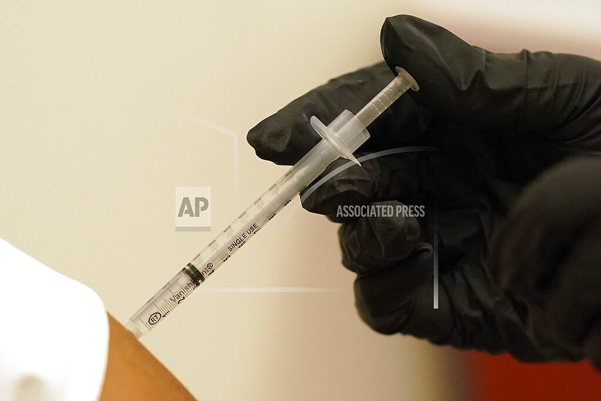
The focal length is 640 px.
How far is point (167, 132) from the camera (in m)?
0.227
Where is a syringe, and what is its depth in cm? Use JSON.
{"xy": [272, 201], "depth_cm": 18.3}
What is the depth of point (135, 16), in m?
0.229
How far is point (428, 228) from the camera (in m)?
0.213
